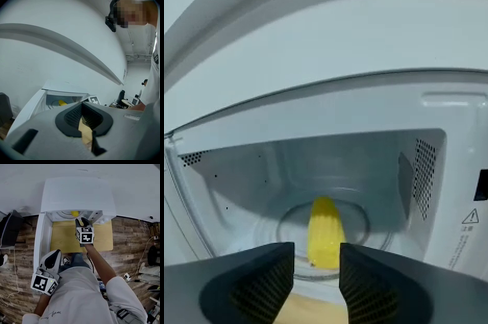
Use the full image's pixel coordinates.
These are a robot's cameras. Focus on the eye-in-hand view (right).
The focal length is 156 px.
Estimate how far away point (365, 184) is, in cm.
36.9
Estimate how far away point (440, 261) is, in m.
0.10
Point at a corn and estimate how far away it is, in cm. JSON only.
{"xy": [326, 233], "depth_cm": 20.0}
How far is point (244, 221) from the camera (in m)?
0.30
